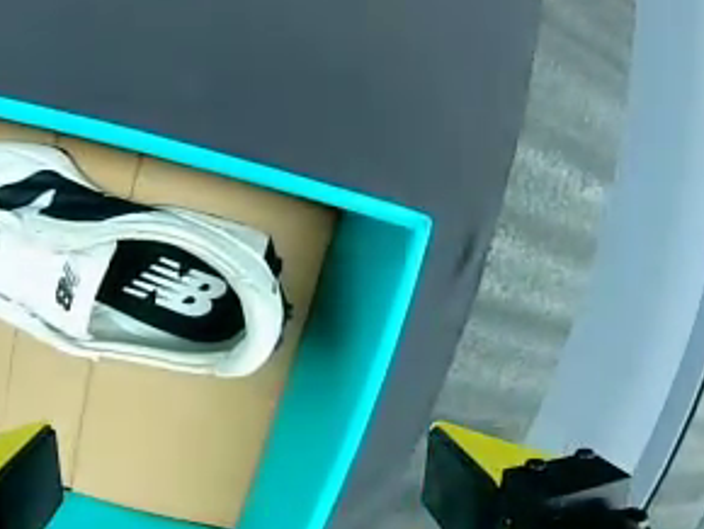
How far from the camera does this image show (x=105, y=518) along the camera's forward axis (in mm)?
340

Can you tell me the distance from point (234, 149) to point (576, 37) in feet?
1.086

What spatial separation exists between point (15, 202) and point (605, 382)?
0.704 meters

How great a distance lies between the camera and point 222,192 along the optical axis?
0.343 meters

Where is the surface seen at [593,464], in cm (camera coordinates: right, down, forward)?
(4.8, 3.8, 8.6)

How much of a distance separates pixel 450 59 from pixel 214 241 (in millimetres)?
243

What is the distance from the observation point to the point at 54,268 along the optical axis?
226 millimetres

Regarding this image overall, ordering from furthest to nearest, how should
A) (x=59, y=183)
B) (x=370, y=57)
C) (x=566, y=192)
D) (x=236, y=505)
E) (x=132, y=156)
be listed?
(x=566, y=192) → (x=236, y=505) → (x=370, y=57) → (x=132, y=156) → (x=59, y=183)

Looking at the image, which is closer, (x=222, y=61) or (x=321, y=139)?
(x=222, y=61)

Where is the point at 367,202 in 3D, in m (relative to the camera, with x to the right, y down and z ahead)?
(0.007, -0.028, 0.232)

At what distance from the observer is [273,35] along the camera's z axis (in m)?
0.338

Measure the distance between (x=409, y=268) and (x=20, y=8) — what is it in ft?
1.065

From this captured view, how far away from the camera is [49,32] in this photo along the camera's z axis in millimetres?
292

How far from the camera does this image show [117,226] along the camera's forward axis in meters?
0.238

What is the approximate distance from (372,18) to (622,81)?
270 millimetres

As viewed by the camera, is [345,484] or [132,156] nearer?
[132,156]

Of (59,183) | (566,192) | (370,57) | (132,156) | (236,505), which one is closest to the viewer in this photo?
(59,183)

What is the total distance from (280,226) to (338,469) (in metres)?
0.176

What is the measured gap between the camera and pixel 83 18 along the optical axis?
0.298 m

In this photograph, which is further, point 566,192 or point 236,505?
point 566,192

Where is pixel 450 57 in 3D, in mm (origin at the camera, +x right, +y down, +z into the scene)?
(83, -160, 378)

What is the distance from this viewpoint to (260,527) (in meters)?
0.338

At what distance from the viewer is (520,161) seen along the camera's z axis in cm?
41.3
